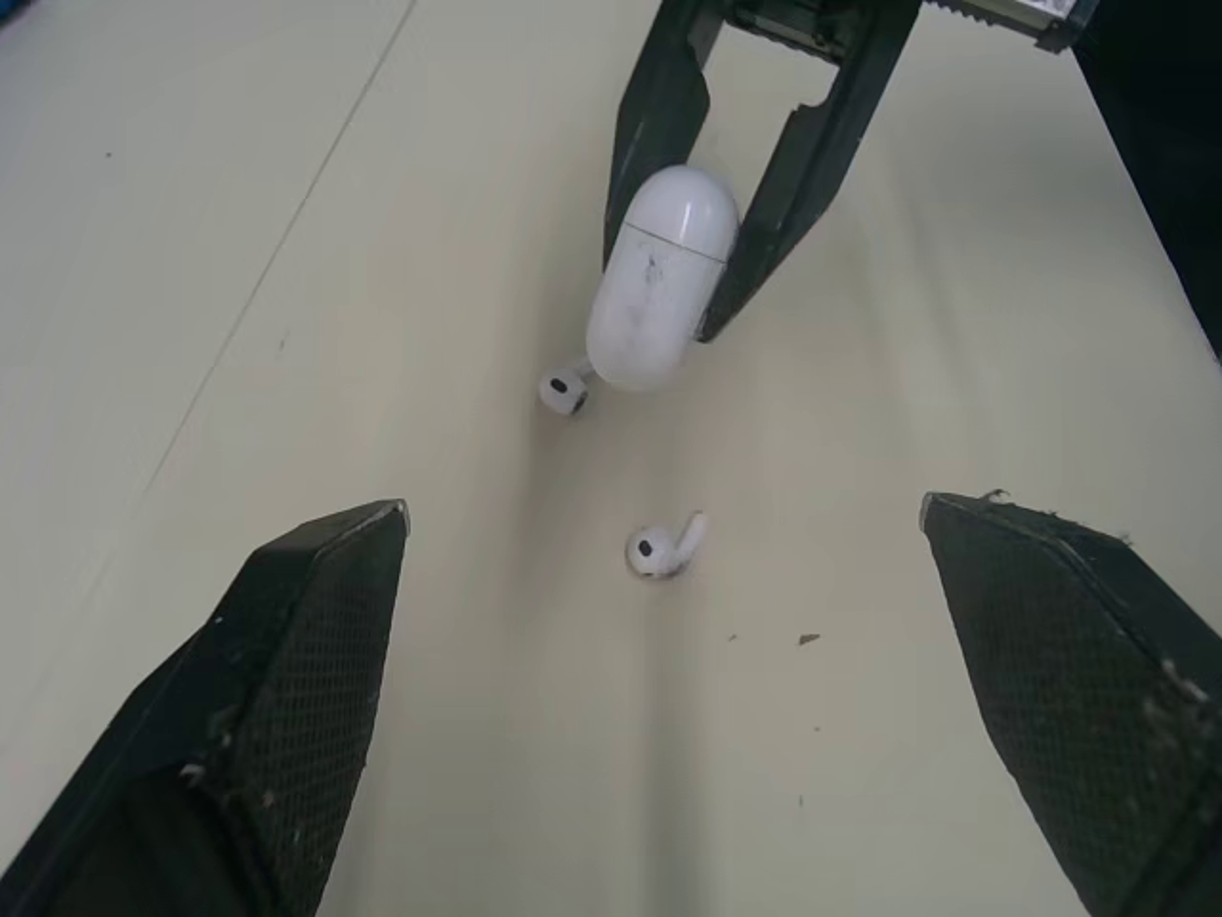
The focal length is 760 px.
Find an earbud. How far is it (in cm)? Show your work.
Position in the image: (655, 558)
Opposite edges: (629, 561), (704, 538)
Span in pixels = sqrt((704 - 629)^2 + (561 - 538)^2) = 78 px
Physical span ≈ 2.3 cm
Depth = focal length * physical span / span in pixels = 760 * 2.3 / 78 = 22.4 cm
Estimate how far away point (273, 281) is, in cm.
28.8
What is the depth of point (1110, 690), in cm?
6.4
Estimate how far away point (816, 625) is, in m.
0.20
